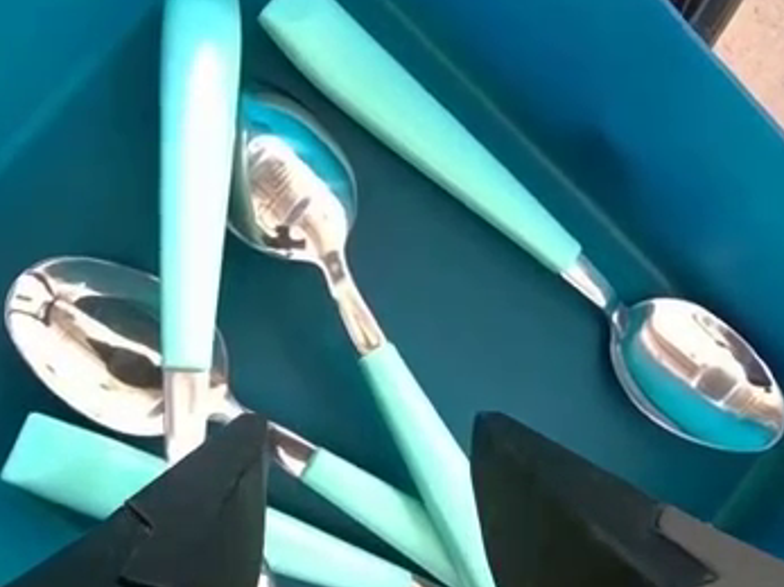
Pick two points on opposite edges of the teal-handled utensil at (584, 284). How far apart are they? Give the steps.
Actual span ≈ 19.4 cm
Edges: (263, 13), (774, 444)
Span in pixels = √((774 − 263)² + (444 − 13)²) = 668 px
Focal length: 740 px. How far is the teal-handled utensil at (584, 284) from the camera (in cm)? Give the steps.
Distance = focal length × actual span / span in pixels = 740 × 19.4 / 668 = 21.5 cm
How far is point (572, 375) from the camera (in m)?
0.23
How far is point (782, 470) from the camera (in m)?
0.24
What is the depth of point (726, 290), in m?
0.22
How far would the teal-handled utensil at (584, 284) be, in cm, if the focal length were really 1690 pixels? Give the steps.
Distance = focal length × actual span / span in pixels = 1690 × 19.4 / 668 = 49.1 cm
